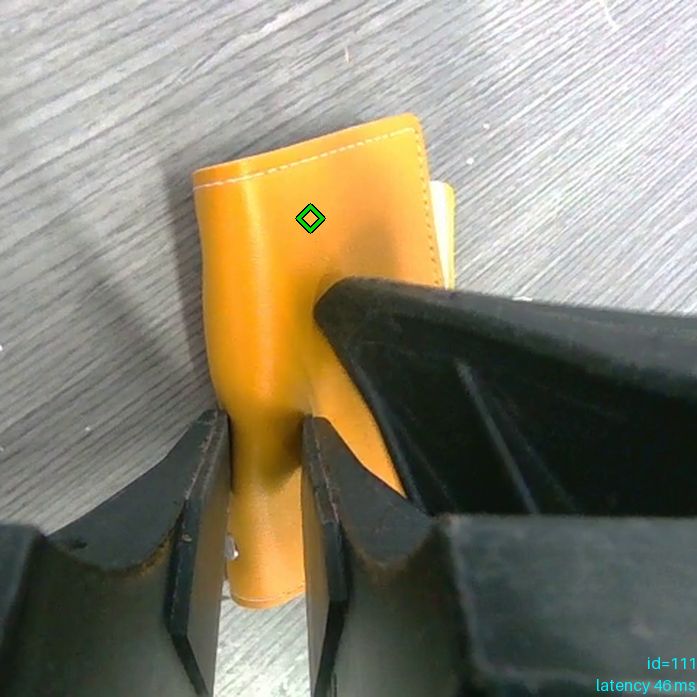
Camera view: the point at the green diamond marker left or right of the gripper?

Right

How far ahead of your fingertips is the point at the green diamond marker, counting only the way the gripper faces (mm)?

Around 27 millimetres

